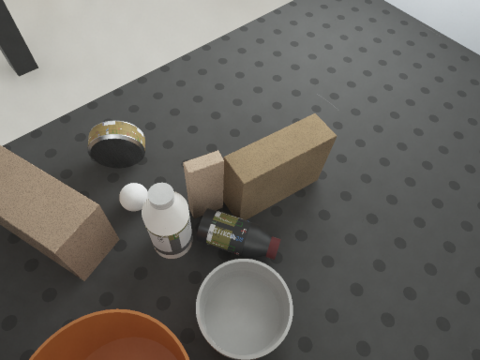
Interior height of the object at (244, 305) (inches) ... 1.8
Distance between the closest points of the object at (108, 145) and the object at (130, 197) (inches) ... 1.8
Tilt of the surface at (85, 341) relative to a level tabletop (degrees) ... 82
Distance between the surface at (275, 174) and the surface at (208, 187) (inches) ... 3.6
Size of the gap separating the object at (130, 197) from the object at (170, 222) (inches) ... 1.4
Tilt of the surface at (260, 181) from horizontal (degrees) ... 89
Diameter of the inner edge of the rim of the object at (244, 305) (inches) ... 4.4
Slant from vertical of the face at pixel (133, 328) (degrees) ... 9
